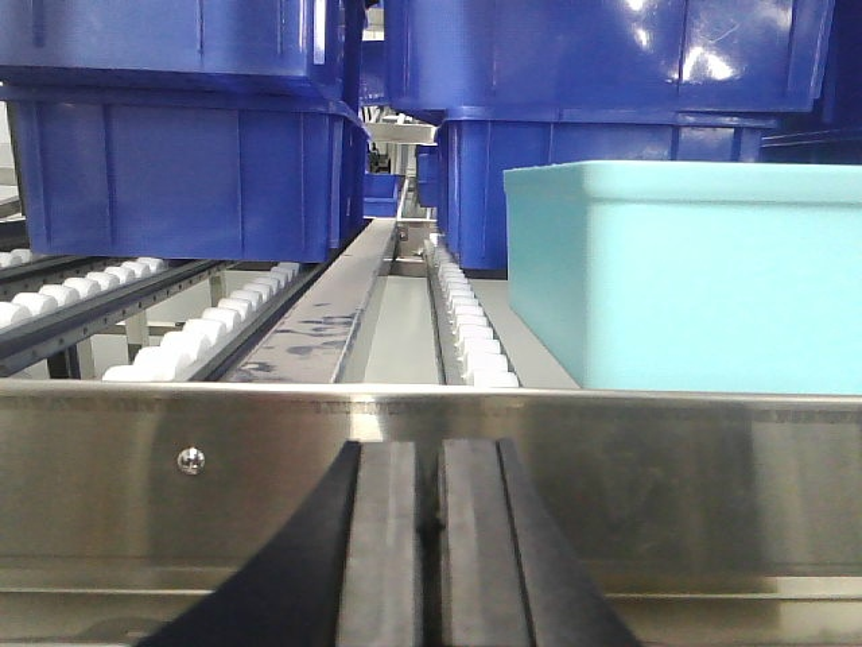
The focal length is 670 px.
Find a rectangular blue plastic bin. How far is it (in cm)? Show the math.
Pixel: (132, 171)
Edge pixels: (173, 257), (178, 94)
Size in pixels = sqrt((178 - 173)**2 + (257 - 94)**2) = 163 px
Physical size ~ 16.5 cm
Depth = focal length * physical size / size in pixels = 670 * 16.5 / 163 = 67.8 cm
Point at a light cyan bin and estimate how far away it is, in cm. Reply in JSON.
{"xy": [663, 275], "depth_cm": 28.1}
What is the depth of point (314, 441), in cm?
23.4
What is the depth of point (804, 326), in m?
0.284
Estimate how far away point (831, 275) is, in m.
0.281
